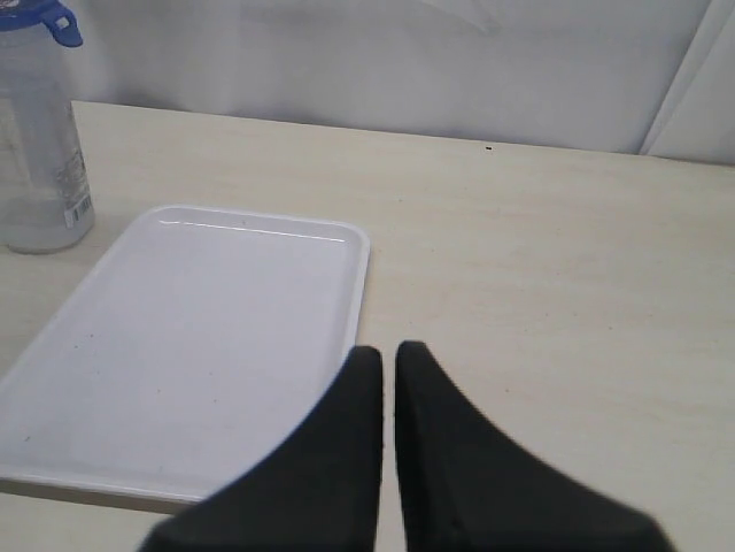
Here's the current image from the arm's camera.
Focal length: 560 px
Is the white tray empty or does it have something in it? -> The white tray is empty.
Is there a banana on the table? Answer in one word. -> No
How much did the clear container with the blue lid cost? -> I can't tell from the photo how much the container cost.
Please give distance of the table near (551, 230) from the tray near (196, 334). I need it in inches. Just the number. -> 12.6
